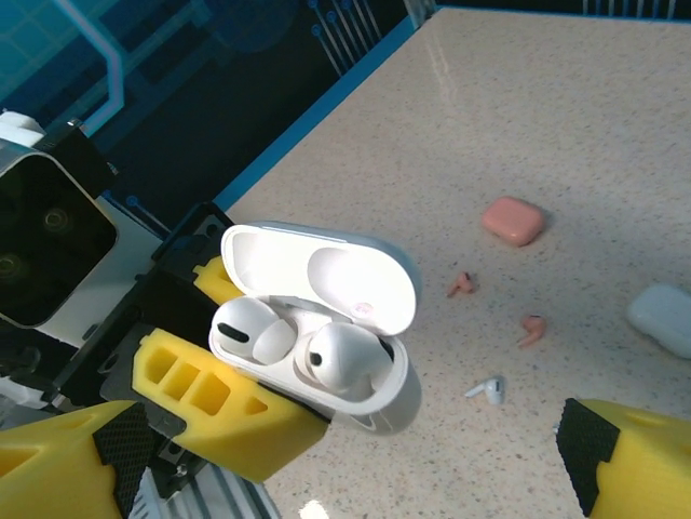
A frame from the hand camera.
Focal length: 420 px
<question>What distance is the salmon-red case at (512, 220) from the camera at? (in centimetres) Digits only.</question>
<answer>43.0</answer>
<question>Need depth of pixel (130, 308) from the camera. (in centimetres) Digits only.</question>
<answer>15.2</answer>
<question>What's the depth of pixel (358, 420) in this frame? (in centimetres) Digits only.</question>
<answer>9.6</answer>
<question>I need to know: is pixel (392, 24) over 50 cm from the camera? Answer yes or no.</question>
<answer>yes</answer>
